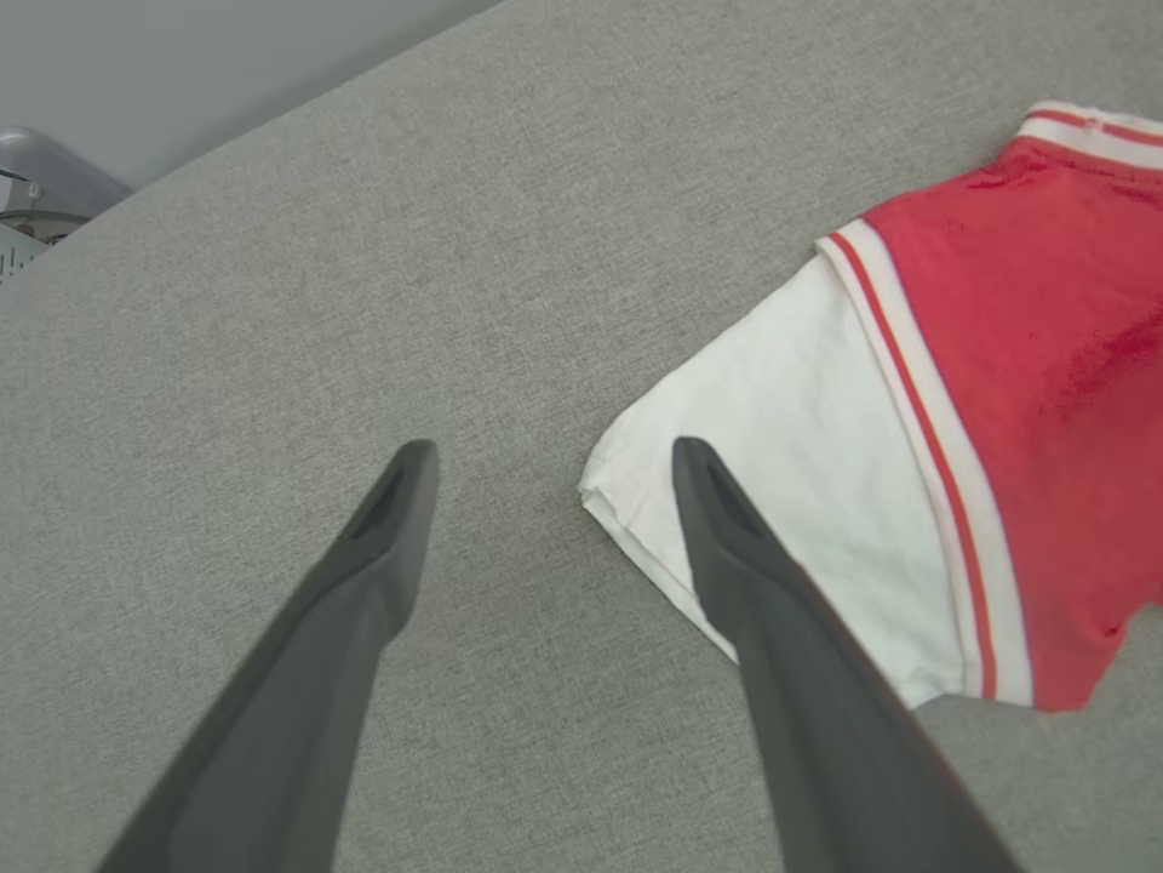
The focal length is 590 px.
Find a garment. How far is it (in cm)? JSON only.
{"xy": [1073, 286], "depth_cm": 18.6}
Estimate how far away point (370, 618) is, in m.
0.076
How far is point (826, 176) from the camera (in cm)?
21.4
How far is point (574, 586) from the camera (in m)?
0.205
